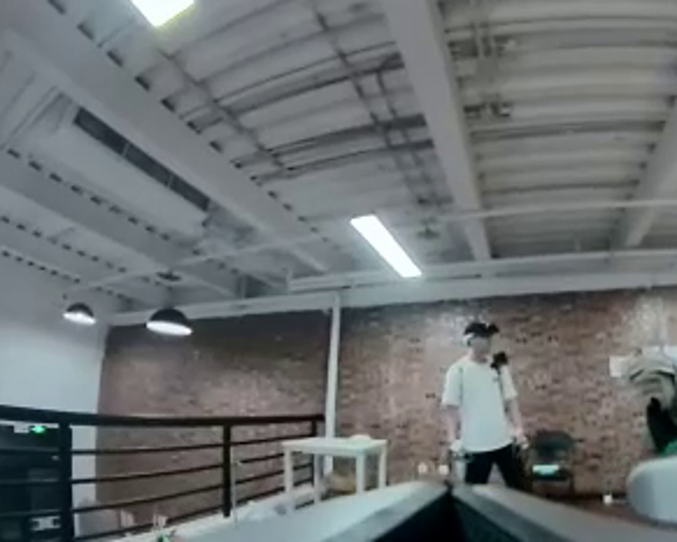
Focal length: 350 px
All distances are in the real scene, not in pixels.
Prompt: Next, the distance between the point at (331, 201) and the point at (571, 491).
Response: 3.73m

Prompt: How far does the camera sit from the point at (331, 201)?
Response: 3.36m

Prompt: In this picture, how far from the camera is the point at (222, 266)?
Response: 5.06m

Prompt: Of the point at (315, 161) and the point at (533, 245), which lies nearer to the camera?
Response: the point at (315, 161)

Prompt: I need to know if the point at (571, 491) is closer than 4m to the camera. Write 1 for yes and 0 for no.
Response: 1

